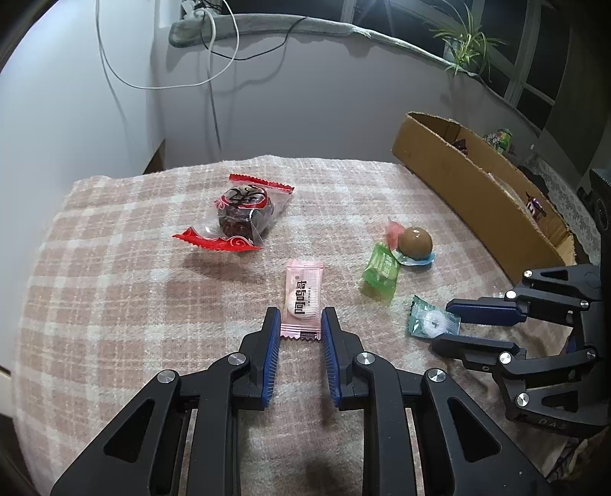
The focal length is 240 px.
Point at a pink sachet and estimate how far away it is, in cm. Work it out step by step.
Pixel: (304, 276)
Edge pixels: (285, 298), (320, 300)
Size in the image = sqrt((320 - 285)**2 + (300 - 298)**2) = 35 px
Real size ~ 1.9 cm
Depth = focal length * real size / size in the image = 240 * 1.9 / 35 = 13.0 cm
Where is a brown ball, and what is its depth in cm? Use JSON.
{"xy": [414, 240], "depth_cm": 15.5}
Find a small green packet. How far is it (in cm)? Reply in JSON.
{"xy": [427, 321], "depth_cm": 12.8}
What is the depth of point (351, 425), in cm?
9.1
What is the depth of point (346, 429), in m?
0.090
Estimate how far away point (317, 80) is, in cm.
46.3
